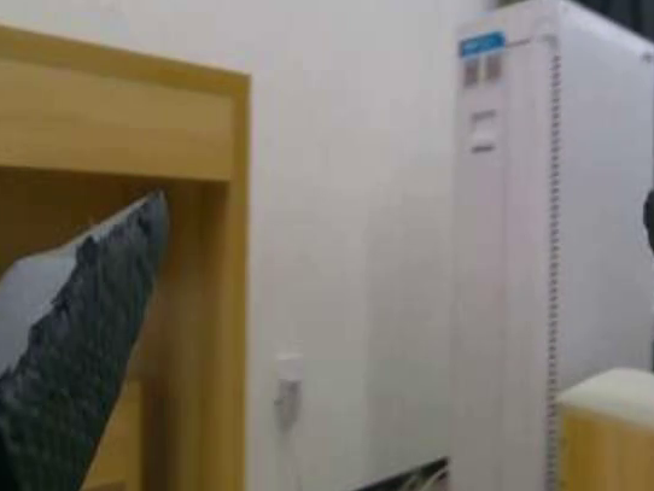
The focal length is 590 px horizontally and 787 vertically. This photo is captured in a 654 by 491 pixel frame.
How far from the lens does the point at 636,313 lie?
4.951 ft

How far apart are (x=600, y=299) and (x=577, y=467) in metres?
0.433

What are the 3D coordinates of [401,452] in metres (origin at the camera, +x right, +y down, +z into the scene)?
(0.245, 0.506, 1.925)

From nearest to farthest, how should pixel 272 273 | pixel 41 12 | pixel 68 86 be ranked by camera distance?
pixel 68 86 < pixel 41 12 < pixel 272 273

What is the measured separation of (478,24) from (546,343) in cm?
58.3

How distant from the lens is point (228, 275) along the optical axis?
2.371ft

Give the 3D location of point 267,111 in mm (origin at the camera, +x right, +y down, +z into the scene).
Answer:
(-154, -264, 1543)

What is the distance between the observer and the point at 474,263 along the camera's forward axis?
141.5 cm

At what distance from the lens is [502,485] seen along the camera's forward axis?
1.368 m

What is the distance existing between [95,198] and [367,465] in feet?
3.757

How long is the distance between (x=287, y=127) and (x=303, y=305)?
0.368 meters

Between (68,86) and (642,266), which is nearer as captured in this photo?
(68,86)

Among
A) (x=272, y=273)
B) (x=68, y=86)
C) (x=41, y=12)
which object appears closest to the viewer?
(x=68, y=86)

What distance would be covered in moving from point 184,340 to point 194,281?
0.071 meters

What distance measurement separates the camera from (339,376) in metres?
1.720

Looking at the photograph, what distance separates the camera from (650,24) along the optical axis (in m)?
2.989

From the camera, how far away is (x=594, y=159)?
1343 millimetres

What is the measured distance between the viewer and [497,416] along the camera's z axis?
54.11 inches

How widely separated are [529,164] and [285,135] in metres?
0.643

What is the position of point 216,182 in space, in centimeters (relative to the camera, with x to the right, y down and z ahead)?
(-13.3, -5.8, 72.2)

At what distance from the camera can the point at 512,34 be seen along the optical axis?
1.309 metres

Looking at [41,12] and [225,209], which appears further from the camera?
[41,12]

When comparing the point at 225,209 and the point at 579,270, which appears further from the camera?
the point at 579,270
